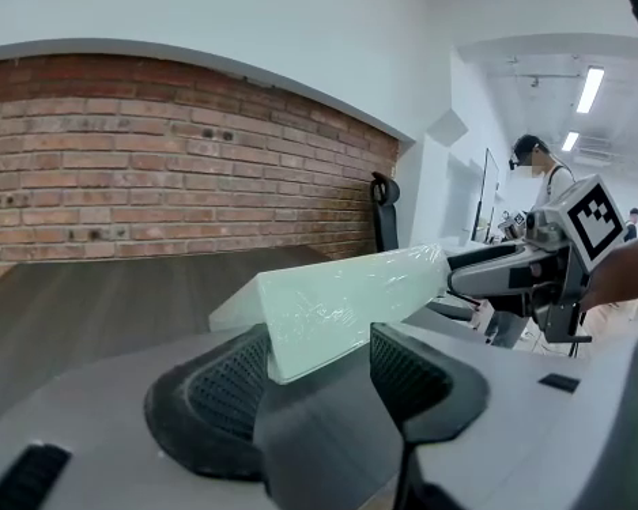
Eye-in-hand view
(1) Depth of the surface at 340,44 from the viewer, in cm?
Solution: Looking through the camera, the surface at 340,44 is about 59.6 centimeters away.
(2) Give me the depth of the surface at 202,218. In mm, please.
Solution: The surface at 202,218 is at a depth of 691 millimeters.
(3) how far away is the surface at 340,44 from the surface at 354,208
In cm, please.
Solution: The surface at 340,44 lies at a distance from the surface at 354,208 of about 83.6 centimeters.
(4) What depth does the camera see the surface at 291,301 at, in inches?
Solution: The camera is separated from the surface at 291,301 by 4.3 inches.
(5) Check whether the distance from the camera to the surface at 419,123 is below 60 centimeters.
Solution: Nope
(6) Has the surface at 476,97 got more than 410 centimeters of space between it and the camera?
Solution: Nope
